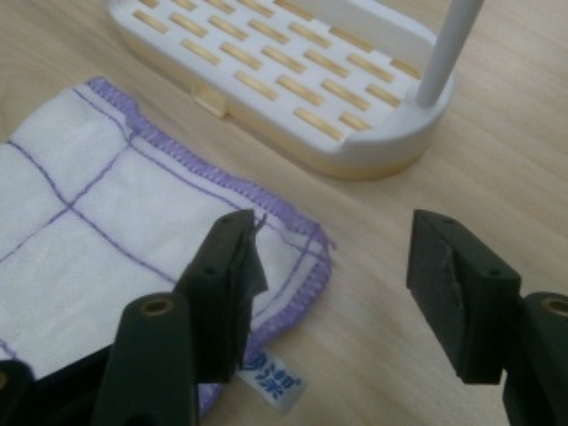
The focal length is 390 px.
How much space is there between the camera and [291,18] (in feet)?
0.565

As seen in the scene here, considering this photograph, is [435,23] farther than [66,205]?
Yes

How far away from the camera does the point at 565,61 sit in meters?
0.169

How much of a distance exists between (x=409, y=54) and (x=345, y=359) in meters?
0.119

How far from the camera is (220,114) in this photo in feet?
0.540

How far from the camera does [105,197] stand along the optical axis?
0.508 ft

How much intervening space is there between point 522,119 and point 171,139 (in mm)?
148

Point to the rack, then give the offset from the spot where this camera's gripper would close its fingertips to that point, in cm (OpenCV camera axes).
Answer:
[295, 80], offset (-0.8, -6.0, 4.5)

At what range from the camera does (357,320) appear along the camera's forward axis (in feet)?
0.424

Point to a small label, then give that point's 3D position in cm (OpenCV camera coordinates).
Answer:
(272, 382), at (-0.4, 5.4, 12.3)

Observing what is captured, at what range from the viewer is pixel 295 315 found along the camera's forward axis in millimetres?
127

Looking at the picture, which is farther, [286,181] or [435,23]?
[435,23]

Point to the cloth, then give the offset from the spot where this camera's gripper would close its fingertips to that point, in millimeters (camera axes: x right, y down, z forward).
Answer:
(82, 240), offset (-89, 4, 36)

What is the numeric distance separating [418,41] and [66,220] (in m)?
0.154

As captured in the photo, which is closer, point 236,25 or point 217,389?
point 217,389

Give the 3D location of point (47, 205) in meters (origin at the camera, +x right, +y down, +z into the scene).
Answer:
(-0.093, -0.003, 0.155)

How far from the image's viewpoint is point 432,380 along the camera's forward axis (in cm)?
12.0

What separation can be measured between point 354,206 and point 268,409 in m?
0.075

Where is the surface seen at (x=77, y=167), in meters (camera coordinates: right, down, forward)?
(-0.085, -0.019, 0.161)

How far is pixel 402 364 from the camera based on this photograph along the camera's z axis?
0.123 metres
